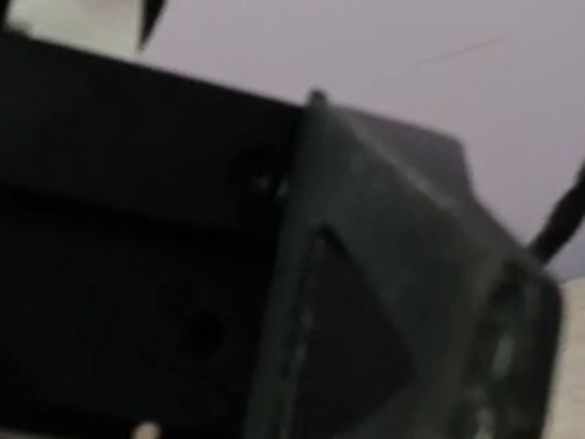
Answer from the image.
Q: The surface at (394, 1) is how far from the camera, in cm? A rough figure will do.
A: The surface at (394, 1) sits about 80 centimetres away.
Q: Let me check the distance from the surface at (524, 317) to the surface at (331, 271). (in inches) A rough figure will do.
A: Roughly 2 inches in a straight line.
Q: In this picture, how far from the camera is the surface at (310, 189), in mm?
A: Approximately 144 millimetres.
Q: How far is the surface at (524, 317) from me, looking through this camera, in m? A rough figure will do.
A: Somewhere near 0.08 metres.
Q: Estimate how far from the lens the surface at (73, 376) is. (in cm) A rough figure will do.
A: It's roughly 15 centimetres from the lens.
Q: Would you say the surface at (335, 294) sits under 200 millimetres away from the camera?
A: yes
